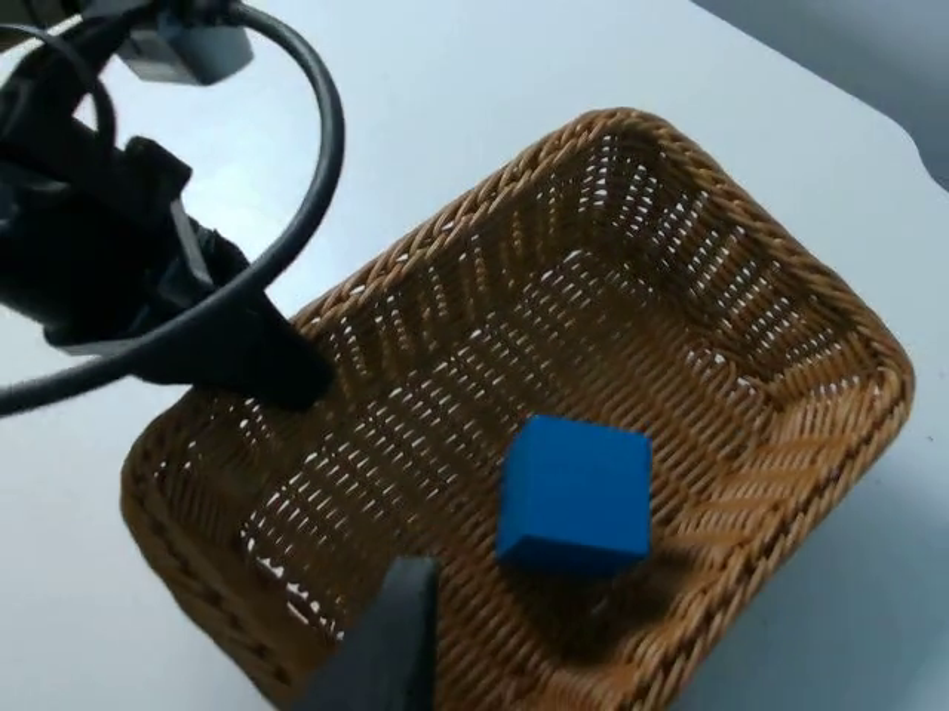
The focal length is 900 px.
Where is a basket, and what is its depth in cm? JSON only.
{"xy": [785, 356], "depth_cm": 43.8}
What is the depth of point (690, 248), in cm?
45.4
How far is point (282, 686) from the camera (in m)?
0.290
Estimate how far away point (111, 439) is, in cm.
47.6
